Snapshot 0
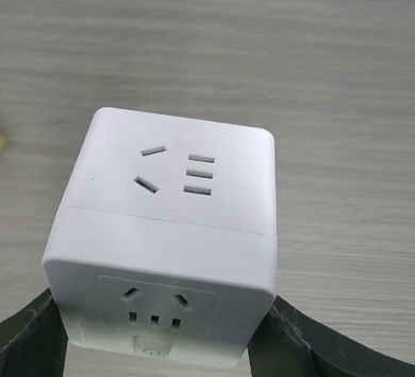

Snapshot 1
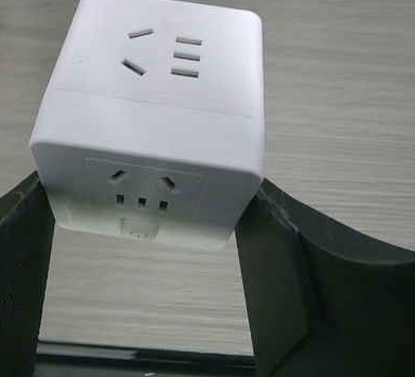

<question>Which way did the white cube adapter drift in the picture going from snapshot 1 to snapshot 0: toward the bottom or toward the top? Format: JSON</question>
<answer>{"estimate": "toward the bottom"}</answer>
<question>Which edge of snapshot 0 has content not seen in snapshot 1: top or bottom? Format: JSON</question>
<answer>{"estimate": "top"}</answer>
